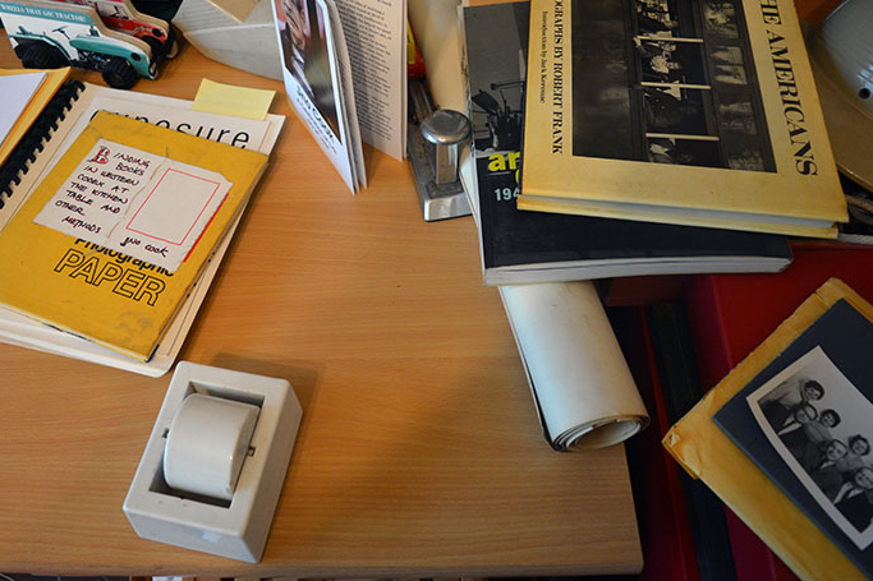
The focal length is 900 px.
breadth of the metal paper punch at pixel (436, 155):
4.6 cm.
